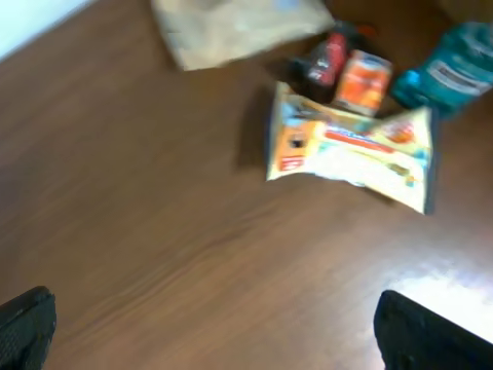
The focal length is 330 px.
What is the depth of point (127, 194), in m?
0.453
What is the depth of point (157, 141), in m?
0.465
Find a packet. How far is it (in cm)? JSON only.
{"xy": [334, 144], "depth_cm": 38.8}
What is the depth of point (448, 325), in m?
0.071
